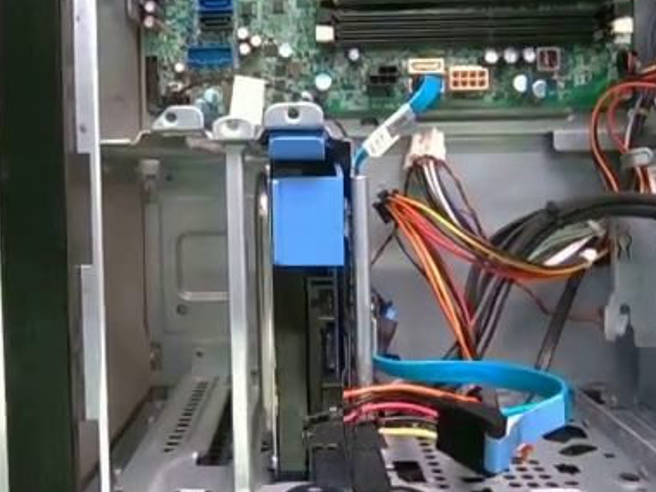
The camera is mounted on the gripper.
The distance between the camera and pixel column 334, row 465 comes out to 15 centimeters.
Looking through the camera, pixel column 320, row 49 is about 34 centimeters away.
Taking depth into account, pixel column 76, row 340 and pixel column 334, row 465 are 9 centimeters apart.
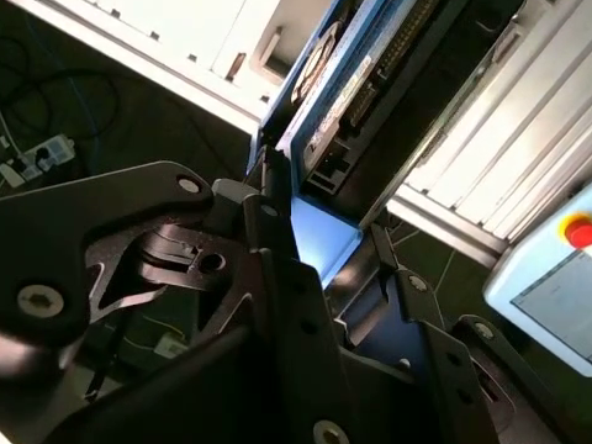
The distance between the camera and pixel column 43, row 72 comes out to 126 centimeters.
Looking through the camera, pixel column 385, row 434 is about 8 centimeters away.
Taking depth into account, pixel column 200, row 33 and pixel column 385, row 434 are 45 centimeters apart.
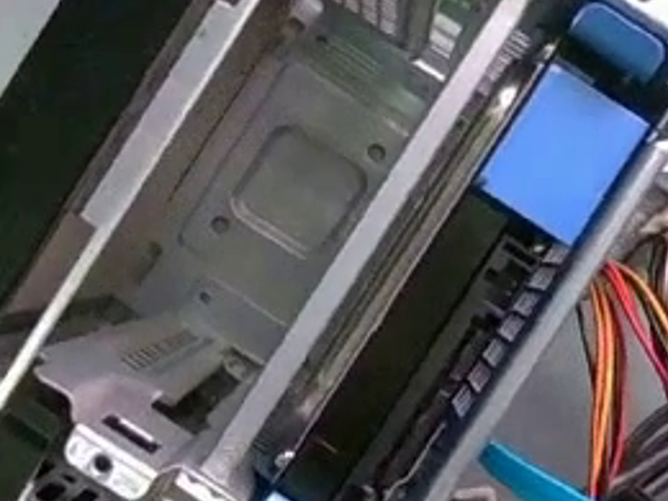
The distance between the camera and pixel column 520, row 91 comes out to 19 centimeters.
Looking through the camera, pixel column 307, row 414 is about 20 centimeters away.
Taking depth into account, pixel column 307, row 414 and pixel column 520, row 91 are 7 centimeters apart.
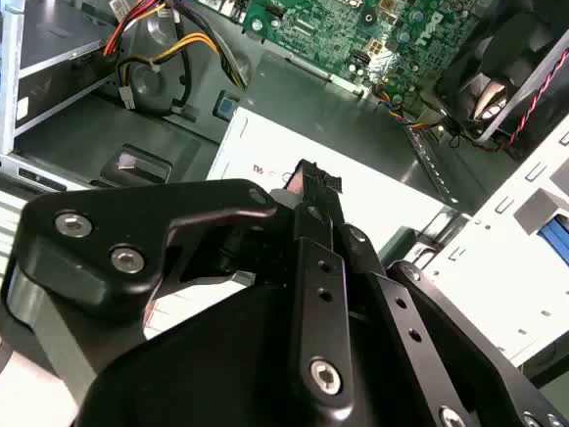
The distance between the camera and pixel column 195, row 211 comes out to 9 centimeters.
Looking through the camera, pixel column 100, row 167 is about 25 centimeters away.
Taking depth into account, pixel column 300, row 328 and pixel column 29, row 322 are 5 centimeters apart.
